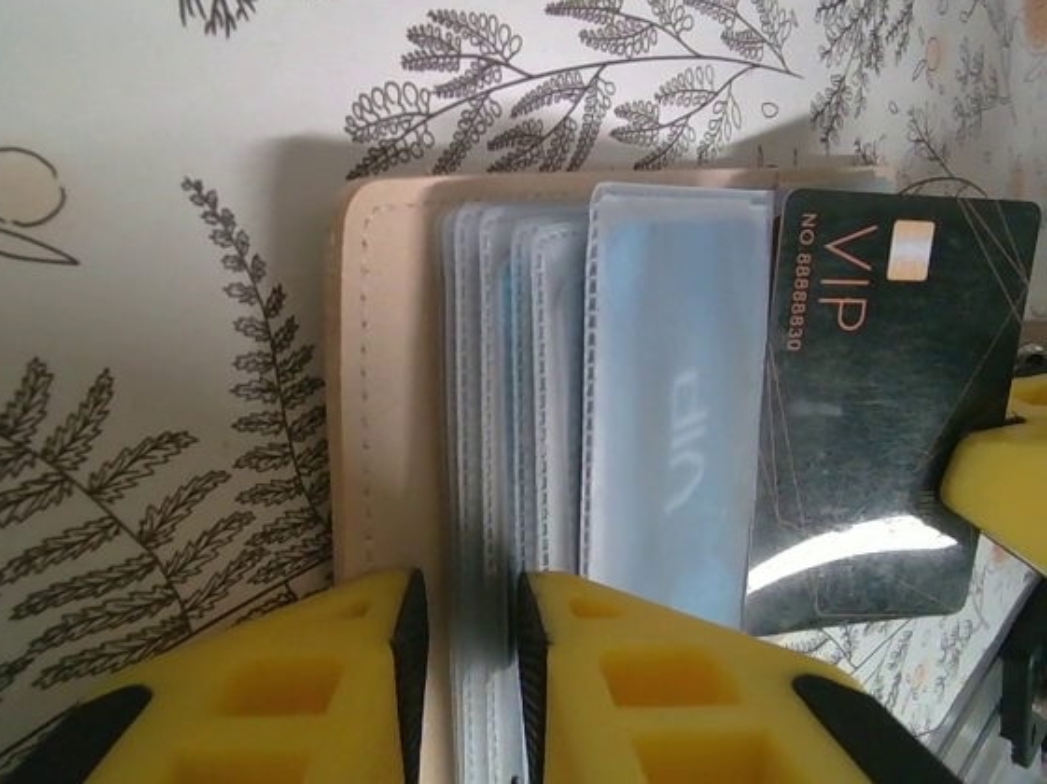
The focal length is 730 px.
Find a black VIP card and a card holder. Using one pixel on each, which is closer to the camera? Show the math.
Black VIP card: at (900, 290), depth ≈ 13.3 cm
Card holder: at (676, 252), depth ≈ 10.2 cm
Compare the depths: 10.2 < 13.3
Closer to the camera: card holder
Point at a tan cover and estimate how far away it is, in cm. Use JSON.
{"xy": [385, 275], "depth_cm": 8.7}
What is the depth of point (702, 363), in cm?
11.0
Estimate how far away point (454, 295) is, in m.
0.09
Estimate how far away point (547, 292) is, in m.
0.09
